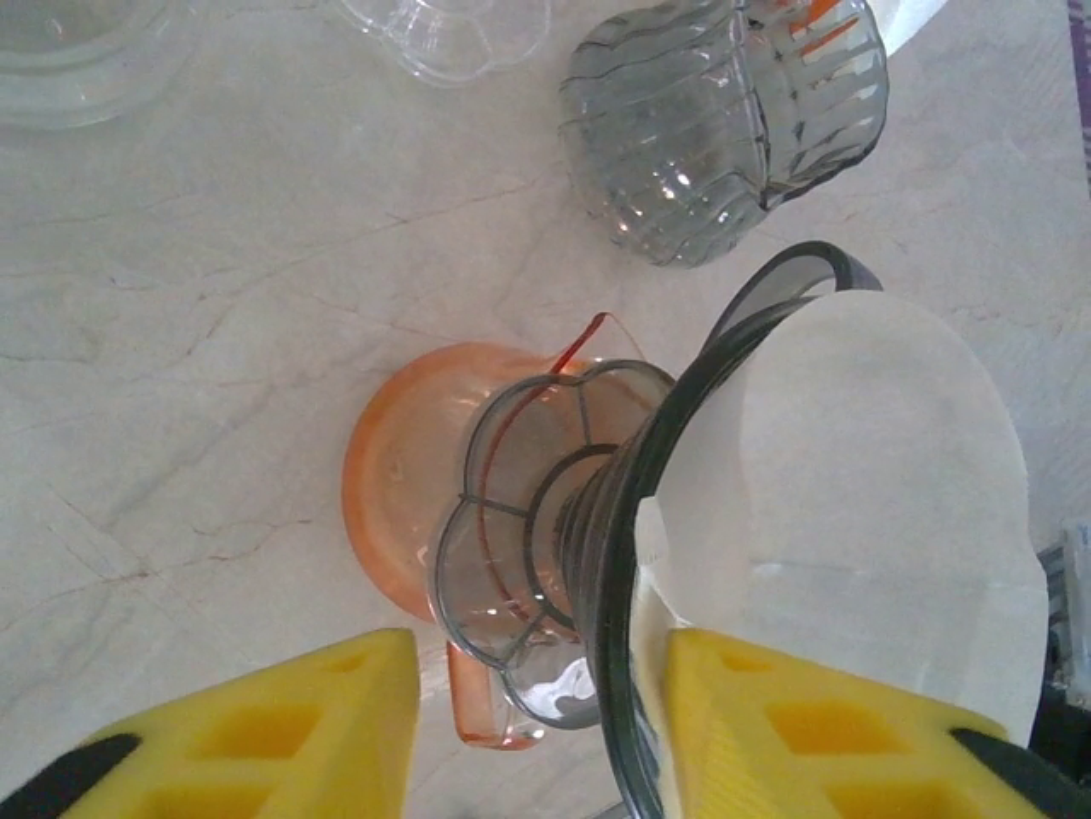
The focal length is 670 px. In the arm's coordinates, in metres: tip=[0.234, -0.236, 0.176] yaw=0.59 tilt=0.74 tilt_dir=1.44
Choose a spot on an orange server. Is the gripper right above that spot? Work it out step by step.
Orange server: pixel (401, 480)
Going straight down, the gripper lands at: (300, 548)
Error right in the image ≈ 0.034 m
Error up in the image ≈ 0.022 m
Image right, in the arm's axes = (cos(yaw), sin(yaw)) = (cos(0.59), sin(0.59)) = (0.831, 0.556)
Image up, in the arm's axes = (-sin(yaw), cos(yaw)) = (-0.556, 0.831)
Move = error right · image right + error up · image up = 0.034 · (0.831, 0.556) + 0.022 · (-0.556, 0.831) = (0.016, 0.037) m
New position = tip + move = (0.234, -0.236) + (0.016, 0.037) = (0.250, -0.199) m
Length of the move = √(0.016² + 0.037²) = 0.040 m
Lined up (within 0.02 m)? 0.040 ≥ 0.02, so no
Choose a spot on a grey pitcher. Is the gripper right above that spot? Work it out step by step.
Grey pitcher: pixel (682, 139)
Going straight down, the gripper lands at: (300, 548)
Error right in the image ≈ 0.115 m
Error up in the image ≈ 0.142 m
Image right, in the arm's axes = (cos(yaw), sin(yaw)) = (cos(0.59), sin(0.59)) = (0.831, 0.556)
Image up, in the arm's axes = (-sin(yaw), cos(yaw)) = (-0.556, 0.831)
Move = error right · image right + error up · image up = 0.115 · (0.831, 0.556) + 0.142 · (-0.556, 0.831) = (0.017, 0.182) m
New position = tip + move = (0.234, -0.236) + (0.017, 0.182) = (0.251, -0.054) m
Length of the move = √(0.017² + 0.182²) = 0.183 m
Lined up (within 0.02 m)? 0.183 ≥ 0.02, so no
